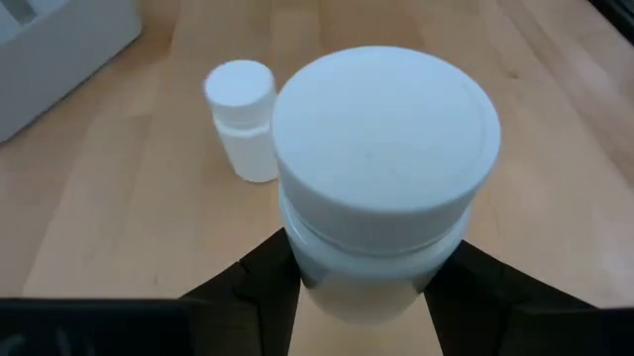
(1) Moving straight from the camera at a steady speed, which of the bottle at [239, 85] or the white cap at [386, 124] would be reached later?
Solution: the bottle
(2) If the image is given a quarter turn clockwise, would the bottle at [239, 85] end up below or above the white cap at [386, 124]?
Solution: above
(3) From the camera's perspective, is 'to the right of the bottle at [239, 85]' a wrong description of where the white cap at [386, 124] is?
Solution: no
(4) Making a collage where they overlap and the real depth order is kept, which of the white cap at [386, 124] or the bottle at [239, 85] goes in front?
Solution: the white cap
